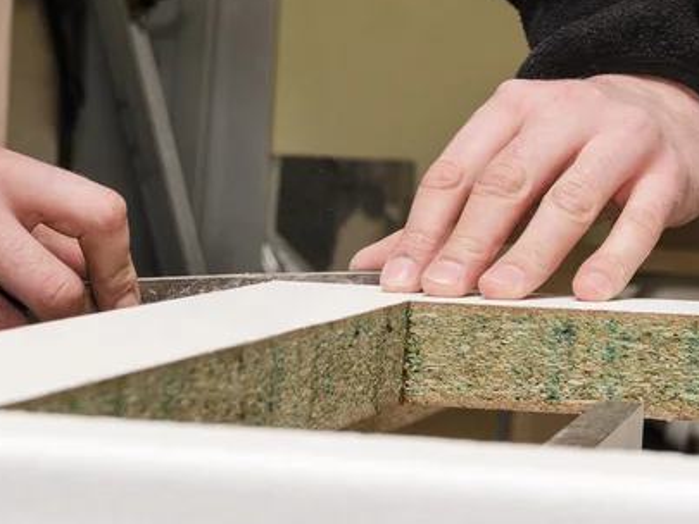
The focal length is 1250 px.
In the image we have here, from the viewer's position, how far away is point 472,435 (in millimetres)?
1193

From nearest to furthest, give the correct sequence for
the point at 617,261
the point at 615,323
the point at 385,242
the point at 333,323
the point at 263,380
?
the point at 263,380 < the point at 333,323 < the point at 615,323 < the point at 617,261 < the point at 385,242

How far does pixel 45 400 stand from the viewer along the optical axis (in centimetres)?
30

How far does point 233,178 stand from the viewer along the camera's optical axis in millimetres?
2631

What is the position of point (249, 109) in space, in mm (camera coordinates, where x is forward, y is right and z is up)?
(2596, -209, 319)

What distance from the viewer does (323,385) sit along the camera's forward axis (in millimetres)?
485

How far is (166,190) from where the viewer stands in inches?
103

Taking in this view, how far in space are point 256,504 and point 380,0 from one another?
2345 mm

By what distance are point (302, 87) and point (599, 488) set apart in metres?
2.39

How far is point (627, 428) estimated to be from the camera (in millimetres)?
514

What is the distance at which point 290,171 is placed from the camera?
2584 millimetres

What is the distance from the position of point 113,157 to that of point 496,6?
89 centimetres

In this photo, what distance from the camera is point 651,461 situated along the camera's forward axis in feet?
0.77

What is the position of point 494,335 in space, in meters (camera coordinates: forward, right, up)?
(0.61, 0.07, -0.04)

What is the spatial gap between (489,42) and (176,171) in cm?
71

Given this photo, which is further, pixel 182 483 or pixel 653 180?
pixel 653 180

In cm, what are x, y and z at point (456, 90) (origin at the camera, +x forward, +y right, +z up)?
(247, 21, 34)

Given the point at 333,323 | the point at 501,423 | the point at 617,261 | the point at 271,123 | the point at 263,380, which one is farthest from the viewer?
the point at 271,123

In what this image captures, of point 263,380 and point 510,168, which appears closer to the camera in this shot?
point 263,380

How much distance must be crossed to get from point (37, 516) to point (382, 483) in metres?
0.06

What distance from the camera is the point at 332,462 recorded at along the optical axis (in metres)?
0.22

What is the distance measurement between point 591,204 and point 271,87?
1.83 metres
